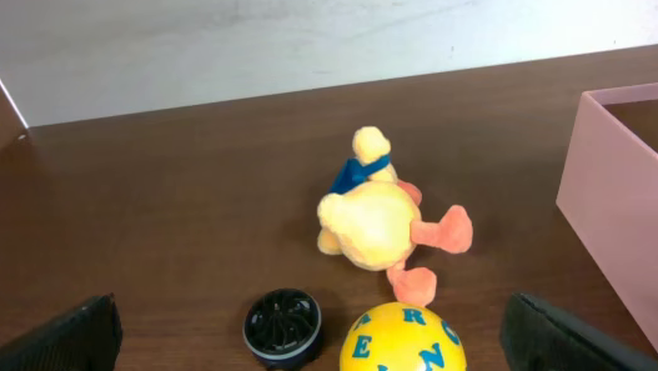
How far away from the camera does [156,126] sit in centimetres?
59.2

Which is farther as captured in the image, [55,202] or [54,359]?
[55,202]

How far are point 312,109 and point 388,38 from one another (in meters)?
0.150

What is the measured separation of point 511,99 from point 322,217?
33.9cm

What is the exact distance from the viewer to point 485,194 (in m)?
0.374

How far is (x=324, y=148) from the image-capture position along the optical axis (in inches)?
18.75

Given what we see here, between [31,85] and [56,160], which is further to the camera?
[31,85]

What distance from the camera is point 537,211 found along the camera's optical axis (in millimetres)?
347

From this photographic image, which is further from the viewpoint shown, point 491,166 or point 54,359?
point 491,166

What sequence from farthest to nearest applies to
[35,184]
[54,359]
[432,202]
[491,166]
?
[35,184]
[491,166]
[432,202]
[54,359]

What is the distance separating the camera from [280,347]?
25.2 cm

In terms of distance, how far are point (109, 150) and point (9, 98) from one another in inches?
9.94

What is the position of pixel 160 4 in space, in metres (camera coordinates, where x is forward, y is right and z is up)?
(0.550, -0.237, 0.254)

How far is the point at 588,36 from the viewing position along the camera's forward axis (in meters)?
0.569

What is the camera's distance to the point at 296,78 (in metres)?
0.609

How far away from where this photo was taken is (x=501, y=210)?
1.163 feet

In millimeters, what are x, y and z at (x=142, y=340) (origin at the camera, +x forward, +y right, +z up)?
(295, -137, -114)

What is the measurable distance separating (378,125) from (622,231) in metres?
0.289

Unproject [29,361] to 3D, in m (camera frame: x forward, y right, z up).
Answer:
(0.066, -0.050, -0.029)

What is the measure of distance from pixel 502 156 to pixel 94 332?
0.405 meters

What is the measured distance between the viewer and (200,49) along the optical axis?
58.5 cm

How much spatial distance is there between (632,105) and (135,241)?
1.402 feet

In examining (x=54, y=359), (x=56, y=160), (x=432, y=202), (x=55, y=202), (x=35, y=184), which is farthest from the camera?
(x=56, y=160)
